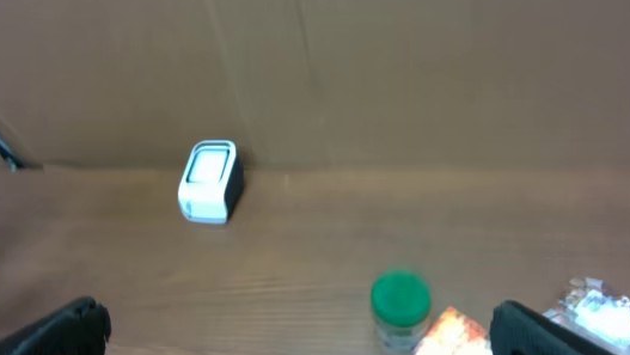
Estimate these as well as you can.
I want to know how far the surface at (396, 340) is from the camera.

~17.3 inches.

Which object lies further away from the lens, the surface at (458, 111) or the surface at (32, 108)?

The surface at (32, 108).

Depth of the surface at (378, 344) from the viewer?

~18.8 inches.

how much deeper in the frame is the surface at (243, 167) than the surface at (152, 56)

~4.9 inches.

